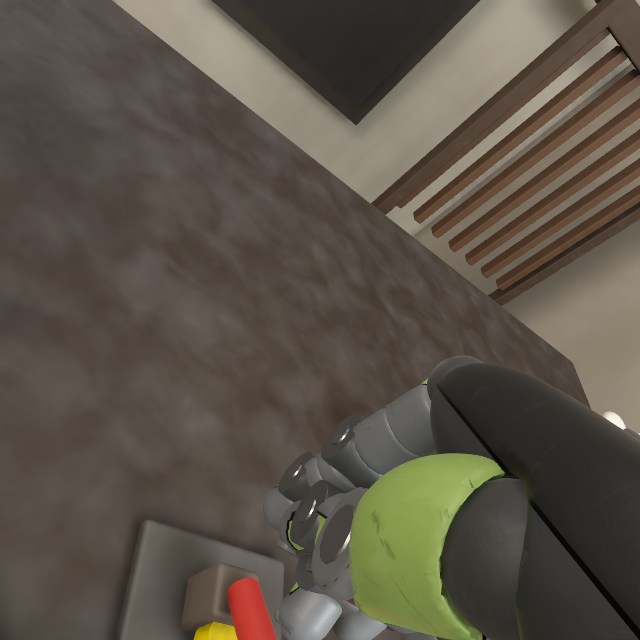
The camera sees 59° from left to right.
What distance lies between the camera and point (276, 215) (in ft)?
1.771

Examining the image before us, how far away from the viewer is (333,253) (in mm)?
577

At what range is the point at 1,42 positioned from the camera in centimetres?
40.5

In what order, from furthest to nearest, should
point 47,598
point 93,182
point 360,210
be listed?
point 360,210
point 93,182
point 47,598

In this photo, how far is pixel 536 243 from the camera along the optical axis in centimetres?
152.0

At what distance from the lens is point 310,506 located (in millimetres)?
149

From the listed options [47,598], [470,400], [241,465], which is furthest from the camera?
[241,465]

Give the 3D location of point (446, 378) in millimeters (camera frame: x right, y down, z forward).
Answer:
(29, 14, 130)

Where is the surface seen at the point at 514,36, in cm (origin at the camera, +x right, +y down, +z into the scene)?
(69.3, -101.0, 200.3)

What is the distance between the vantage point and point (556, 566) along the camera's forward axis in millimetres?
69

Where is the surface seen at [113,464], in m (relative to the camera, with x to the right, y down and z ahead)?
(-0.108, 0.075, 0.293)

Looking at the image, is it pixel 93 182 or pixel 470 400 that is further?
pixel 93 182

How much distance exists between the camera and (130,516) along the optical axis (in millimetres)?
285

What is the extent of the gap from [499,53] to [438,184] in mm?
570

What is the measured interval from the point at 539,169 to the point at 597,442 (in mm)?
2333

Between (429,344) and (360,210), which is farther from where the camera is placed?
(360,210)

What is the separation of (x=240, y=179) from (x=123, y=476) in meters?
0.320

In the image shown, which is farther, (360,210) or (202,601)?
(360,210)

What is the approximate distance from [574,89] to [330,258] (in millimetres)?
948

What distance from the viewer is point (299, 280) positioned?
50.7cm

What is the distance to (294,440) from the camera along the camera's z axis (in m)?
0.394

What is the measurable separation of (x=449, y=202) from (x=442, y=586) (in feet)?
8.376

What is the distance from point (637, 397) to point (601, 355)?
0.564ft
